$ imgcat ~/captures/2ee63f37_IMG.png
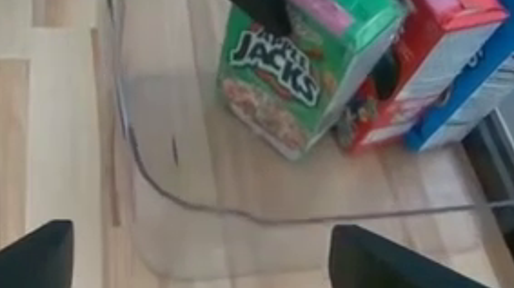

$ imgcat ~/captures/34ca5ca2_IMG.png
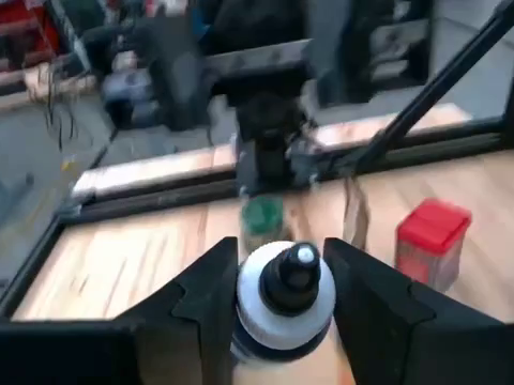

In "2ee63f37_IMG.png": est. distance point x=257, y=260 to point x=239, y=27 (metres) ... 0.134
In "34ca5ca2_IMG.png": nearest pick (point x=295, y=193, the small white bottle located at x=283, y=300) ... small white bottle located at x=283, y=300
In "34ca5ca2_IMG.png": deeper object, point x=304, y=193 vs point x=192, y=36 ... point x=304, y=193
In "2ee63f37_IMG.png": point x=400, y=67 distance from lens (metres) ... 0.334
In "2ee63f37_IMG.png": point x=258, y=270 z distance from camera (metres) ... 0.339
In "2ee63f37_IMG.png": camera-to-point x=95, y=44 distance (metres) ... 0.397
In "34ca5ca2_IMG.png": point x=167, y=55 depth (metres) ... 0.169
